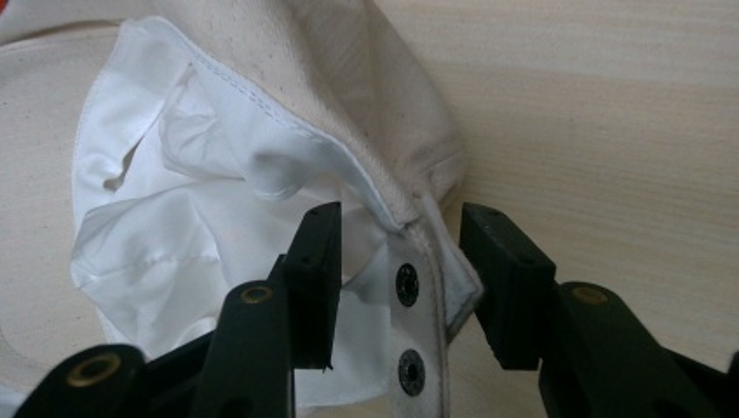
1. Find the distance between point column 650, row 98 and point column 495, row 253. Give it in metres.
Just about 0.098 metres.
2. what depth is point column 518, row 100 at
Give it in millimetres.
Somewhere near 143 millimetres.
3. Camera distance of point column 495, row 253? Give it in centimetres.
I'd estimate 7.9 centimetres.
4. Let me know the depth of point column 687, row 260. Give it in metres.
Depth: 0.126 metres.
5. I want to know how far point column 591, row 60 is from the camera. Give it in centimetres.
13.5 centimetres from the camera.
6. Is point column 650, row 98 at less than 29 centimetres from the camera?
yes
